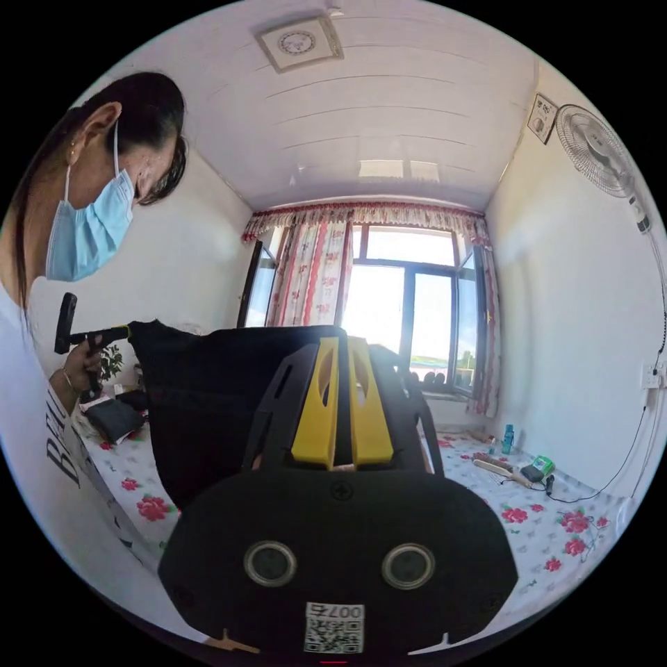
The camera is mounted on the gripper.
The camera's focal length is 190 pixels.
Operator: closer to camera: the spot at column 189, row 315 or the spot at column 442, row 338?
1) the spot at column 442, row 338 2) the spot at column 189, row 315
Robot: 2
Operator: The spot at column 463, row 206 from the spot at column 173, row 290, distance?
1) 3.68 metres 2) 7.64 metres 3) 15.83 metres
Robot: 1
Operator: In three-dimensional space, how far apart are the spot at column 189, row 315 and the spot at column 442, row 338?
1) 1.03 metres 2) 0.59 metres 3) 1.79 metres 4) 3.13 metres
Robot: 4
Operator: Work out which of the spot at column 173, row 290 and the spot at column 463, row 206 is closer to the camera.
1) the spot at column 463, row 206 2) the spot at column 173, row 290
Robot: 2
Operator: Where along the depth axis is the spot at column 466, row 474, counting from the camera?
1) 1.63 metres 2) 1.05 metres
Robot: 2
